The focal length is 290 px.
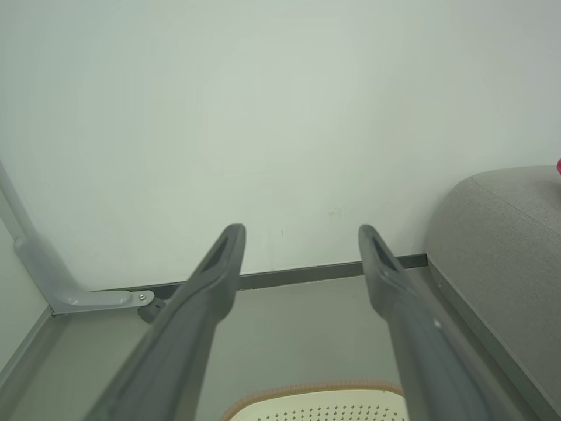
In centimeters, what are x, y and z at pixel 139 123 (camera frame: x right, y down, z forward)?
(-25.1, -15.7, 53.2)

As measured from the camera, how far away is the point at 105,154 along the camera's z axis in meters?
0.552

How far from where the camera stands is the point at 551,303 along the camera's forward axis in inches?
15.51

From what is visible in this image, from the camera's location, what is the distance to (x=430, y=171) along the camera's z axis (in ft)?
2.155

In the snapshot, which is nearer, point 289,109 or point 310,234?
point 289,109

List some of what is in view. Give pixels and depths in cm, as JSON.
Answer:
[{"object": "seat", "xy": [544, 292], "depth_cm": 40.6}]

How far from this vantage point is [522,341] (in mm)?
437

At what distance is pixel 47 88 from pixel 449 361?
646mm

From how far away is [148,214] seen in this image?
24.61 inches

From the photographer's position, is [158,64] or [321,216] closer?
[158,64]

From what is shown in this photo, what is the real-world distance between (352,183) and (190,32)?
0.419 metres

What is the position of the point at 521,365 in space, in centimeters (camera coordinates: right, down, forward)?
(41.3, 26.6, 43.9)

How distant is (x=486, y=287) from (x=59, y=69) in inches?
33.00

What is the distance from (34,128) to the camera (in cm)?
51.5

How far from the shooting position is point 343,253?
758 millimetres

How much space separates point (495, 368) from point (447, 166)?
0.451 metres

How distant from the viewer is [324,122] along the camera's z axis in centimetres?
57.2
